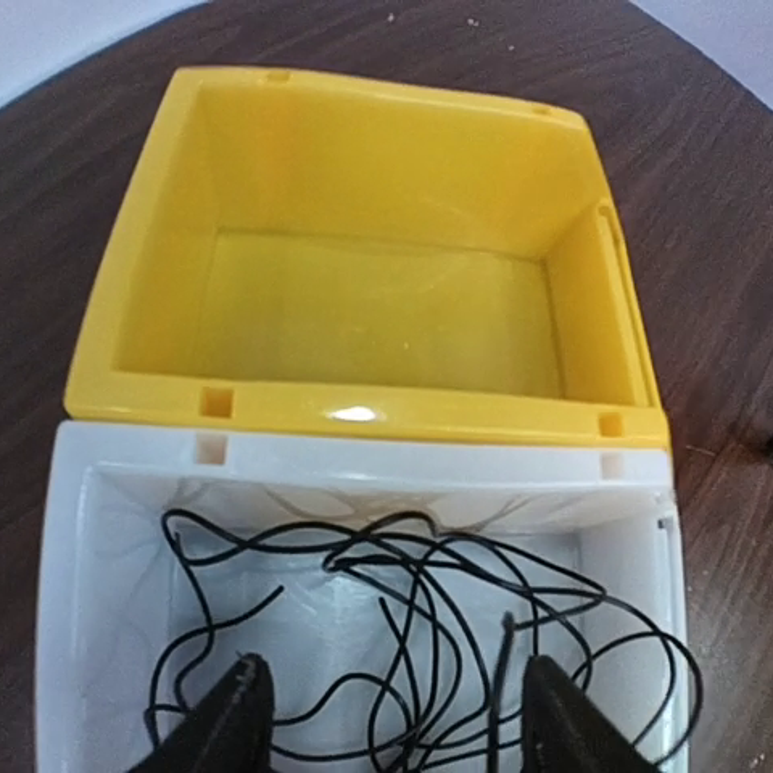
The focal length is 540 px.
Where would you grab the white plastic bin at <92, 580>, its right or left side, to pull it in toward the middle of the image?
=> right
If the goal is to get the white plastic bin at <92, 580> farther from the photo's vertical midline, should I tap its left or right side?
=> right
